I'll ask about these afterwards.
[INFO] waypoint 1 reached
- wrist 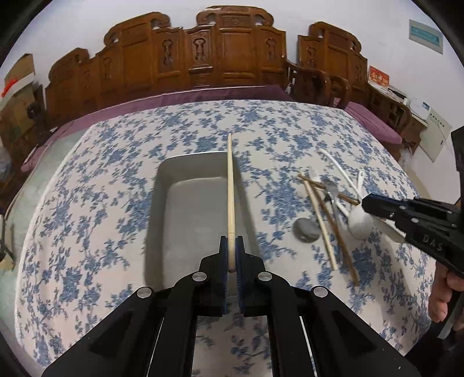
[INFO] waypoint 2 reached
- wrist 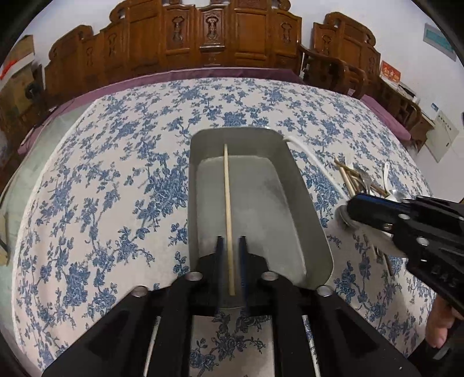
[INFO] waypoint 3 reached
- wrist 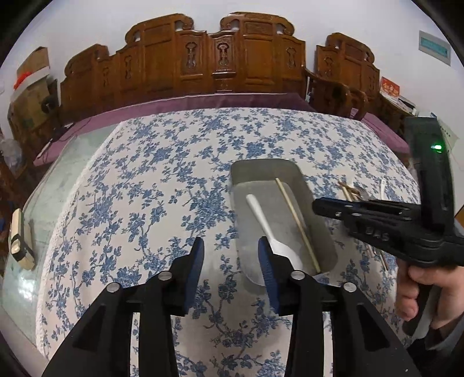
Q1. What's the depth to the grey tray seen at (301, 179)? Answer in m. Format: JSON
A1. {"estimate_m": 0.29}

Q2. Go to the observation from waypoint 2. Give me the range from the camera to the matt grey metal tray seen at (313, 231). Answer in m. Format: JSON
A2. {"estimate_m": 0.17}

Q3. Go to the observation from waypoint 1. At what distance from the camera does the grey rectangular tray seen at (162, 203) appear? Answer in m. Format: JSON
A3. {"estimate_m": 0.26}

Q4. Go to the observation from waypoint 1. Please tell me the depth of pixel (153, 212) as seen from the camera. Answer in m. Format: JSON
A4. {"estimate_m": 0.21}

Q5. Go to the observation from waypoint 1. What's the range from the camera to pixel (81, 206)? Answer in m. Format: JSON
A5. {"estimate_m": 0.27}

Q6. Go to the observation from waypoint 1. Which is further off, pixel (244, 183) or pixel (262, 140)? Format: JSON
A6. {"estimate": "pixel (262, 140)"}

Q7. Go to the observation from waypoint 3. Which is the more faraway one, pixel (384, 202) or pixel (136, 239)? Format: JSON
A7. {"estimate": "pixel (136, 239)"}

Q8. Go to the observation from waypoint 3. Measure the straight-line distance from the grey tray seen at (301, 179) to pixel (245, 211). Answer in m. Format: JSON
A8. {"estimate_m": 0.11}

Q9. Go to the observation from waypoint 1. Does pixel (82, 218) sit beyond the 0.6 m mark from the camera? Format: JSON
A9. {"estimate": false}

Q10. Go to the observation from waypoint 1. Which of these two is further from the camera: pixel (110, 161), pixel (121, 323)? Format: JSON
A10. {"estimate": "pixel (110, 161)"}

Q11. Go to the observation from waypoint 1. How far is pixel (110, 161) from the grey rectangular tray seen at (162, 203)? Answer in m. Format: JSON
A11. {"estimate_m": 0.23}

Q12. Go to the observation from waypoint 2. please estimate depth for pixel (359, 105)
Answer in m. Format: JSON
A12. {"estimate_m": 0.50}

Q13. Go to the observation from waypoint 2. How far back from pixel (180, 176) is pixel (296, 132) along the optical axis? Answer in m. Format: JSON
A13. {"estimate_m": 0.08}

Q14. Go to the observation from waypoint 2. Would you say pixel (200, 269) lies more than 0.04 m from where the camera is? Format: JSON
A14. {"estimate": true}

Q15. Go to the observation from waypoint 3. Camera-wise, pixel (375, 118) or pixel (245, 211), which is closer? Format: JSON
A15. {"estimate": "pixel (245, 211)"}

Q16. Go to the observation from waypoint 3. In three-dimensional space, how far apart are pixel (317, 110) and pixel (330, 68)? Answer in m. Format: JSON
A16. {"estimate_m": 0.53}

